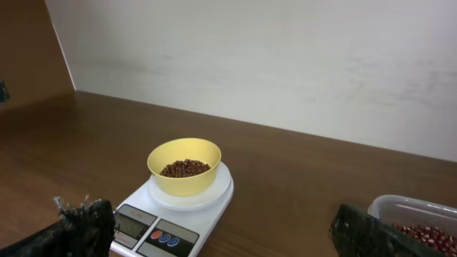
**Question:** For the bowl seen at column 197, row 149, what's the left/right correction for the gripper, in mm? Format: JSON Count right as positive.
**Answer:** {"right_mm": -57}

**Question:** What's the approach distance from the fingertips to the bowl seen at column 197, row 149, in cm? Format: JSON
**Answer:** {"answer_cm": 30.6}

